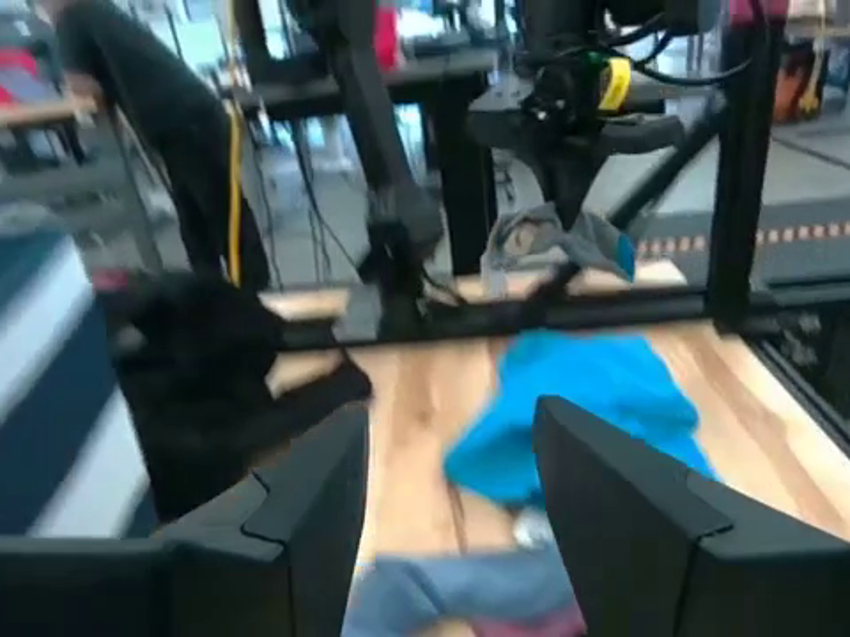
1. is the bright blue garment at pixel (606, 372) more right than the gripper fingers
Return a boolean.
True
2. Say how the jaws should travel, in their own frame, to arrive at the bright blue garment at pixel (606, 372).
Right 0.143 metres, down 0.132 metres, forward 0.310 metres
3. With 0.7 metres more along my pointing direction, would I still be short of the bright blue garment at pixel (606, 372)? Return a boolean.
False
